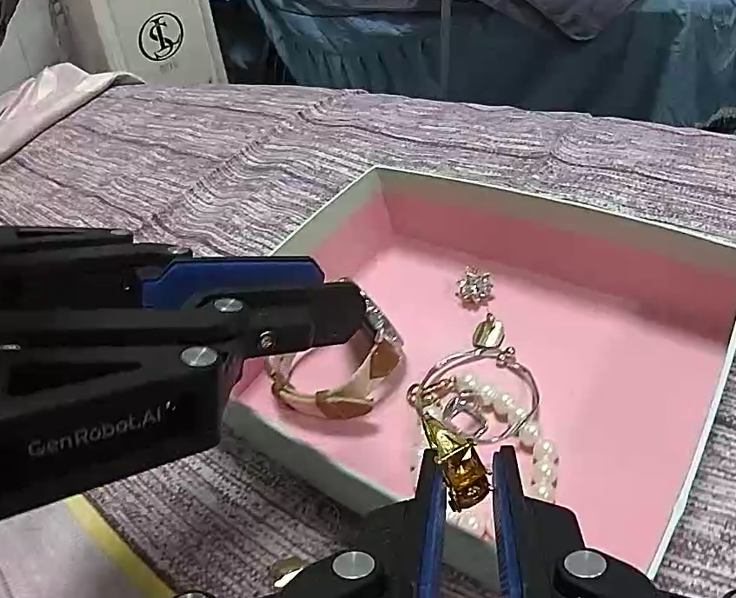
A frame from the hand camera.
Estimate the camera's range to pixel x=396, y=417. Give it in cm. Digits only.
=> 21.7
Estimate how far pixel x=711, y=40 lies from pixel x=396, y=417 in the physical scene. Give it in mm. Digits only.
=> 817
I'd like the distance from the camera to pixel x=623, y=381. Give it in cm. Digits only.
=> 19.7
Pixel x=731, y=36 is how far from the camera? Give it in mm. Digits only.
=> 656
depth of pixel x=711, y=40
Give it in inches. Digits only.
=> 25.4
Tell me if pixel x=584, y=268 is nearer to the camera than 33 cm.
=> Yes.
